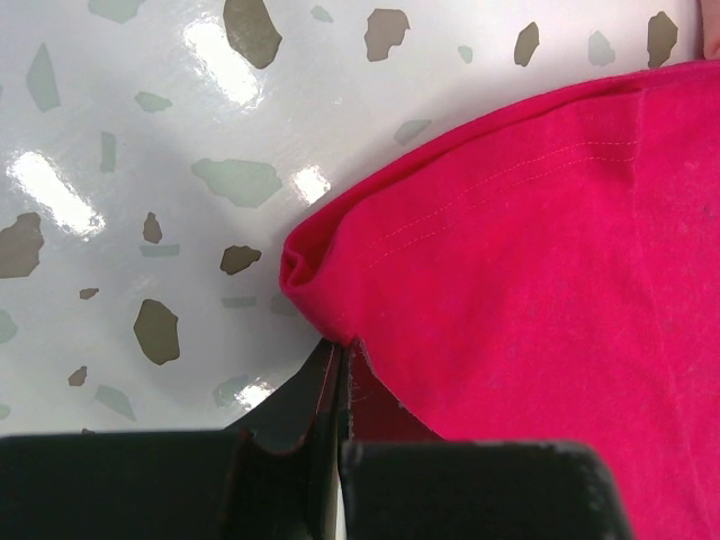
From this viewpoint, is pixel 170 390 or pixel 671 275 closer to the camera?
pixel 170 390

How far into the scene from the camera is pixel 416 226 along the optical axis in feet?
0.475

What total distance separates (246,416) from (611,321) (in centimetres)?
15.9

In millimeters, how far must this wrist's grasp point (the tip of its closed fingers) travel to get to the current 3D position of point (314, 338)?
10

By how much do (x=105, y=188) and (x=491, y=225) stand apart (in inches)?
4.74

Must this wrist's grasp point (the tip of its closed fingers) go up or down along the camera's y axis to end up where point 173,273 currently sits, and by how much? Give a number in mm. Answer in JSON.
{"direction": "up", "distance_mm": 24}

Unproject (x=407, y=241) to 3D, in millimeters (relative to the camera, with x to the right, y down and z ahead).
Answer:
(13, -11, 145)

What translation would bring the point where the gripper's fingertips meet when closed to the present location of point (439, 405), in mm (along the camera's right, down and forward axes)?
(35, 25, 15)

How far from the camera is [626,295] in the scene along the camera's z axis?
0.591ft

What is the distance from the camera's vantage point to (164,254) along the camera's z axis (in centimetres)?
12.8

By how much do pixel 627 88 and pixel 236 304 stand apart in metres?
0.153

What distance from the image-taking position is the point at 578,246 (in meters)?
0.167

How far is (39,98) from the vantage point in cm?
10.9

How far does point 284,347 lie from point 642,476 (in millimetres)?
192

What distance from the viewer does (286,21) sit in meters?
0.122

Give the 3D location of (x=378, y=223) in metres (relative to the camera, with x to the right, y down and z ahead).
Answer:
(0.004, -0.016, 0.140)

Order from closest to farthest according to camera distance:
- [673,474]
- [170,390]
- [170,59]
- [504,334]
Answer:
[170,59] → [170,390] → [504,334] → [673,474]

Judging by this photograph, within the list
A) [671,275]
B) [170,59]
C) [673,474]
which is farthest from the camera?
[673,474]

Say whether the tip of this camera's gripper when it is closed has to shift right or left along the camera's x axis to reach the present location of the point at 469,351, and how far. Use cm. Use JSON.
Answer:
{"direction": "right", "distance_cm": 4.6}

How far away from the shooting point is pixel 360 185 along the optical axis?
0.137 meters

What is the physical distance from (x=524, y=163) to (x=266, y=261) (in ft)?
0.306

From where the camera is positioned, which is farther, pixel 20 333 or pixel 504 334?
pixel 504 334

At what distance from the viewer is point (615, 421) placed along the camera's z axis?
19.7 cm

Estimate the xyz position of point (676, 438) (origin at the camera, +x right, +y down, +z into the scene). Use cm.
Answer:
(15.2, 8.1, 21.3)

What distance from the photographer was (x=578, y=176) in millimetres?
159

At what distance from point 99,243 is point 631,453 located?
23.8 centimetres

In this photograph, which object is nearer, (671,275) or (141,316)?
(141,316)
